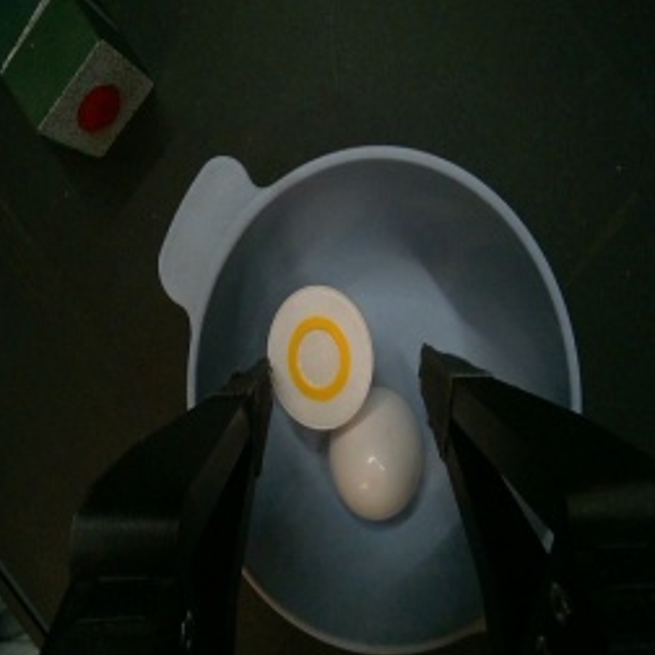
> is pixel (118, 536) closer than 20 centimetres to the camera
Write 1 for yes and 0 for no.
1
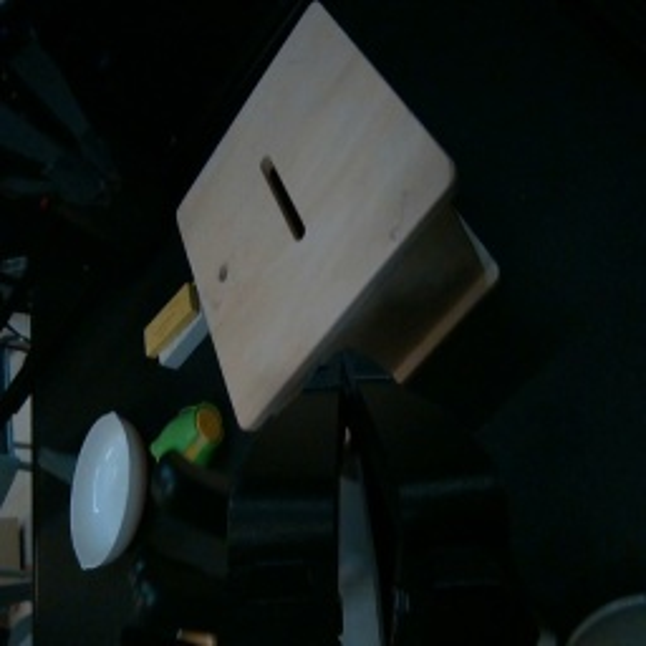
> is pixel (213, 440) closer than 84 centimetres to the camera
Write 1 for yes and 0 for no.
1
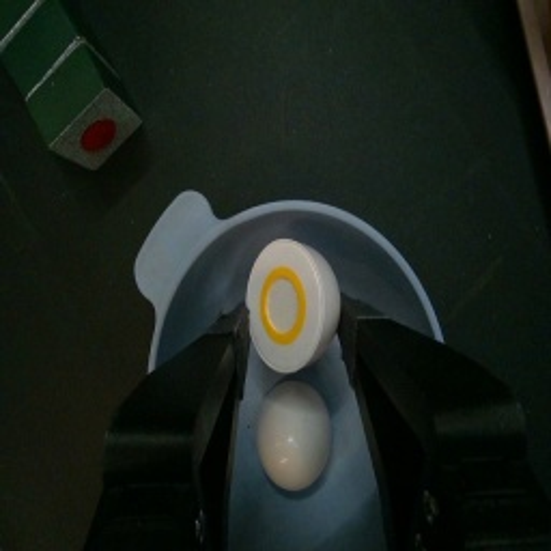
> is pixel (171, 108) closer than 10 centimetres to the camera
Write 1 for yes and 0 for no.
0
